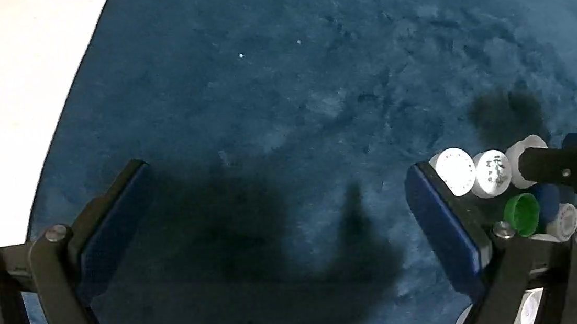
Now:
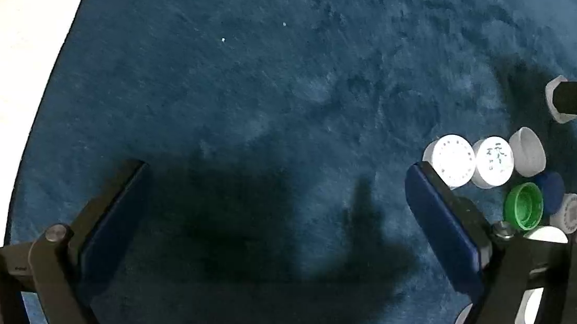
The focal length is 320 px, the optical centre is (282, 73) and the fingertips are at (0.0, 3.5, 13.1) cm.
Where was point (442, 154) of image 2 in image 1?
[445, 166]
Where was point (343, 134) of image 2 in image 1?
[353, 145]
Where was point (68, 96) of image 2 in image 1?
[91, 106]
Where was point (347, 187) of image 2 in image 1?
[357, 195]
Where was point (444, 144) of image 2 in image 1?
[446, 156]
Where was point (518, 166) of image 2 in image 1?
[515, 178]
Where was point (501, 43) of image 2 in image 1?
[503, 60]
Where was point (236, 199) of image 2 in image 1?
[256, 204]
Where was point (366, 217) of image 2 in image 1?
[374, 222]
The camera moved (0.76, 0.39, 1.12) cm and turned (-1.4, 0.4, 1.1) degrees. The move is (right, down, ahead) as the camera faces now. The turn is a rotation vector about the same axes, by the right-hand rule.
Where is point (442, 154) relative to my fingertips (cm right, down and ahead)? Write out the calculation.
Same point in image 1: (445, 166)
Lens distortion: too large to triangulate
Estimated depth ≈ 15.4 cm
Right of the camera ≈ 8.7 cm
Down from the camera ≈ 4.5 cm
From the fingertips = (right, down, depth) − fingertips = (8.7, 4.5, 15.4) − (0.0, 3.5, 13.1) = (8.7, 1.0, 2.3) cm
Between the fingers? no
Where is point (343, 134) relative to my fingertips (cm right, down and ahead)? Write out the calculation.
Same point in image 1: (353, 145)
Lens distortion: small
Without the rotation = (353, 145) rotated by (1.4, -0.4, -1.1) degrees = (352, 135)
Parallax in x = 352 − 343 = 9 px, too small to triangulate
Estimated depth ≈ 16.1 cm
Right of the camera ≈ 3.2 cm
Down from the camera ≈ 3.2 cm
From the fingertips = (right, down, depth) − fingertips = (3.2, 3.2, 16.1) − (0.0, 3.5, 13.1) = (3.2, -0.3, 3.0) cm
Between the fingers? no
